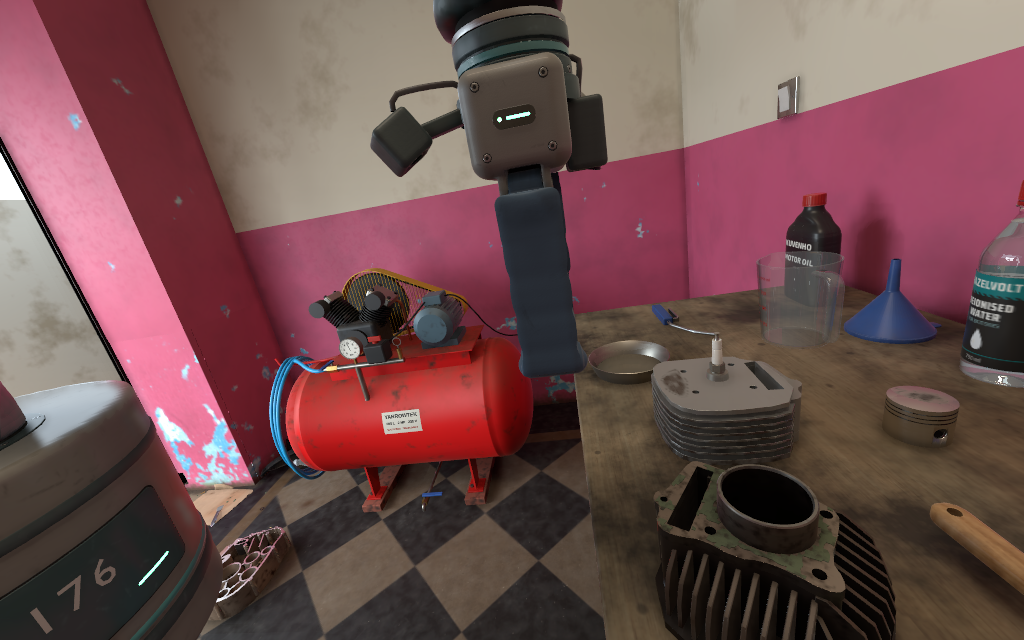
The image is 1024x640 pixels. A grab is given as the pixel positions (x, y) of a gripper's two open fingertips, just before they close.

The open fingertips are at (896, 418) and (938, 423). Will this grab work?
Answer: No

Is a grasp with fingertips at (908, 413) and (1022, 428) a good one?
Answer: No

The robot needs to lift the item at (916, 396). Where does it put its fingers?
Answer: [[870, 410], [970, 431]]

